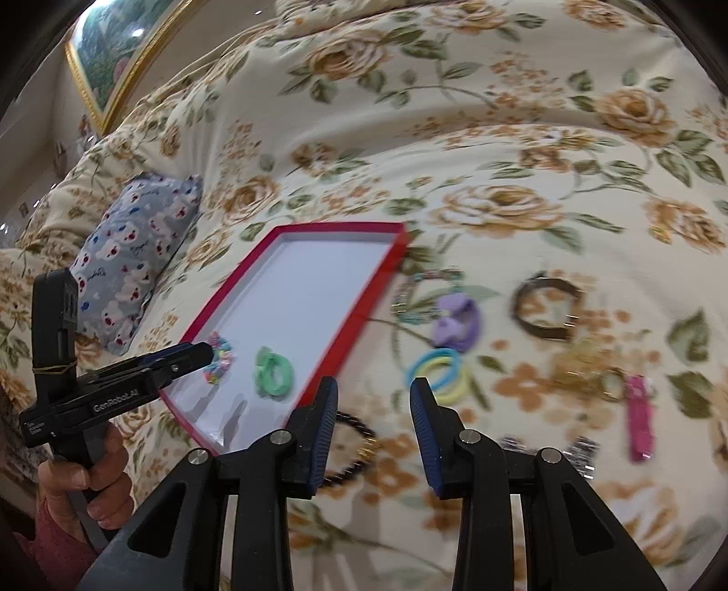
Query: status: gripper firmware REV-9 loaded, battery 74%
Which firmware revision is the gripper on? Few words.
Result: Firmware REV-9
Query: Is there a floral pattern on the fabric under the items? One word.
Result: Yes
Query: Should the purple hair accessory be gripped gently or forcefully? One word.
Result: Gently
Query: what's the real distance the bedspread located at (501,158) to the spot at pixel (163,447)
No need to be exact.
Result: 58 cm.
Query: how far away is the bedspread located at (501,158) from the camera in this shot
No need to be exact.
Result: 35 cm.
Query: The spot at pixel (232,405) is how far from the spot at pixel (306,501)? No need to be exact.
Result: 13 cm.
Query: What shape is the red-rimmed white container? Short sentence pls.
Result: It's a shallow rectangle with raised sides.
